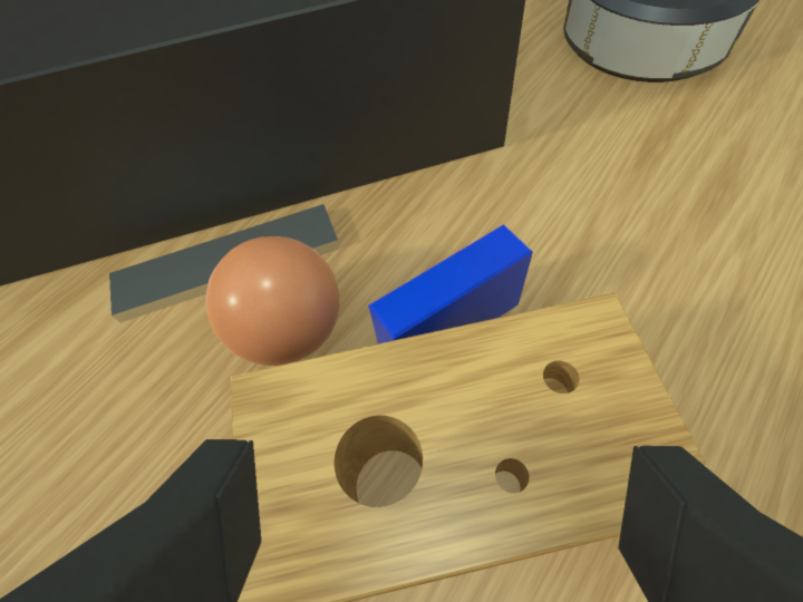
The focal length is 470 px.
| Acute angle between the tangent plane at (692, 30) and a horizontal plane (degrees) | 89 |
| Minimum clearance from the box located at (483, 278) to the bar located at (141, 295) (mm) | 49 |
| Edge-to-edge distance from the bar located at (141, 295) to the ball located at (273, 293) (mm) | 12 |
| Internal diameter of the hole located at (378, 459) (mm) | 22 |
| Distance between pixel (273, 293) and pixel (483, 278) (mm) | 62 |
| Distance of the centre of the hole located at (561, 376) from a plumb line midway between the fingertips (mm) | 45 |
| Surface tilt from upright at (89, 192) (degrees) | 0 |
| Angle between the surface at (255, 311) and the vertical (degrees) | 52 |
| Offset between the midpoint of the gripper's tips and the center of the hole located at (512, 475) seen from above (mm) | 19 |
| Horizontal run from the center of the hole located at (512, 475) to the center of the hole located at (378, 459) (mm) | 32 |
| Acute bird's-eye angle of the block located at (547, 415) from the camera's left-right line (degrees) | 12 |
